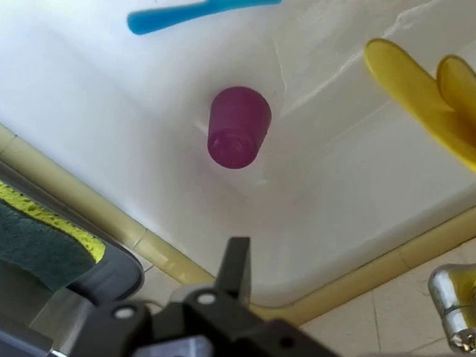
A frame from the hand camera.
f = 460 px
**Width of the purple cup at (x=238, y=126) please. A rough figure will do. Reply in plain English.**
Just about 7 cm.

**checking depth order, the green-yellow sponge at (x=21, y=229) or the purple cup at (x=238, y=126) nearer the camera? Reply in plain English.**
The green-yellow sponge is nearer the lens.

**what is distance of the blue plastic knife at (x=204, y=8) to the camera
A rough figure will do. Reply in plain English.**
Roughly 50 cm from the viewpoint.

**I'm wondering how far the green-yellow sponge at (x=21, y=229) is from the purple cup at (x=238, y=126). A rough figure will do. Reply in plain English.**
24 cm or so.

